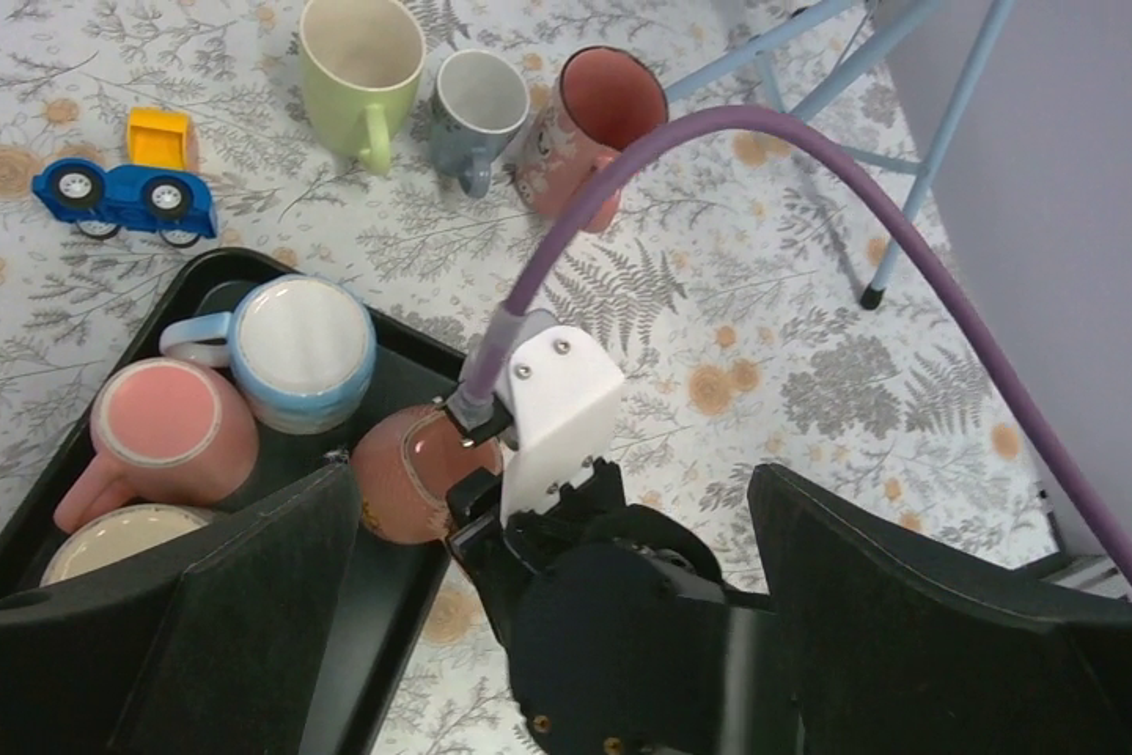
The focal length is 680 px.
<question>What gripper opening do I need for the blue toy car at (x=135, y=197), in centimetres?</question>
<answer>About 4.1 cm.</answer>
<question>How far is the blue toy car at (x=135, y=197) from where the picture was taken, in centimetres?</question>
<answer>41.0 cm from the camera.</answer>
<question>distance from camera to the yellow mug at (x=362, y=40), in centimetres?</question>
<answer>47.6 cm, roughly.</answer>
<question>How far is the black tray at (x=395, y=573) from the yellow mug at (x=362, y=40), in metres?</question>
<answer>Approximately 0.375 m.</answer>
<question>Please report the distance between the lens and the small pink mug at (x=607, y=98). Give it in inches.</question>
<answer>Roughly 20.5 in.</answer>
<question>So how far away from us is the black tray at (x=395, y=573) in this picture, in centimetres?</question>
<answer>The depth is 46.3 cm.</answer>
